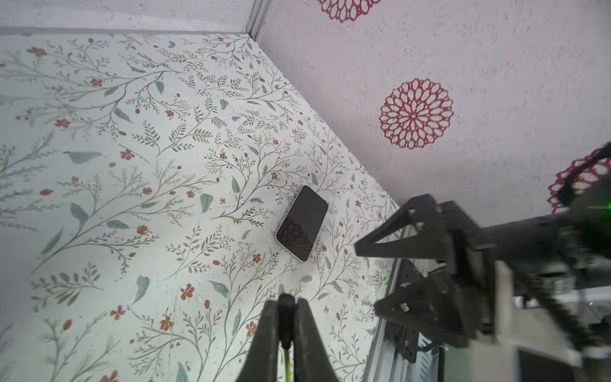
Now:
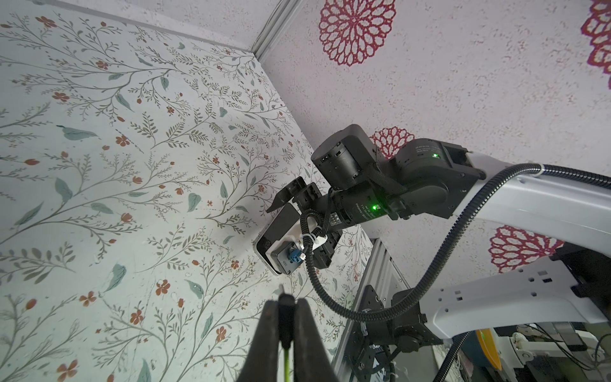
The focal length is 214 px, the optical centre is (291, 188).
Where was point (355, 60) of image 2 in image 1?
[359, 12]
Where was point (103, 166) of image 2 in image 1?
[113, 184]
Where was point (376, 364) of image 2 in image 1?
[422, 339]
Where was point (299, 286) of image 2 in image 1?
[327, 270]
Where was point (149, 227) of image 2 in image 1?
[166, 235]
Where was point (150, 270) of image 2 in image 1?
[172, 277]
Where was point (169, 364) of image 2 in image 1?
[204, 364]
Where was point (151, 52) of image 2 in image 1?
[142, 57]
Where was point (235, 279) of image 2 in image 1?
[259, 272]
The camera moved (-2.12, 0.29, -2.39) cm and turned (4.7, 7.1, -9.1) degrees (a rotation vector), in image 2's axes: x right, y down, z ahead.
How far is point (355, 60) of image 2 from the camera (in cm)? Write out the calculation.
In image 1: (359, 12)
Lens distortion: small, but non-square pixels can throw off triangulation
Estimated depth ≈ 62.0 cm
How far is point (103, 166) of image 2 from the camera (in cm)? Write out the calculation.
In image 1: (113, 184)
Lens distortion: small
Corrected for the turn = (113, 184) rotated by (-4.7, -7.1, 9.1) degrees = (66, 168)
Shift in x = 66 - 103 = -37 px
Pixels from centre = 66 - 291 = -225 px
Depth = (focal length * move right - pixels from centre * move ahead) / shift = (214 * (-2.12) - (-225) * (-2.39)) / (-37) = (-453.68 - 537.75) / (-37) = -991.43 / (-37) = 26.8 cm
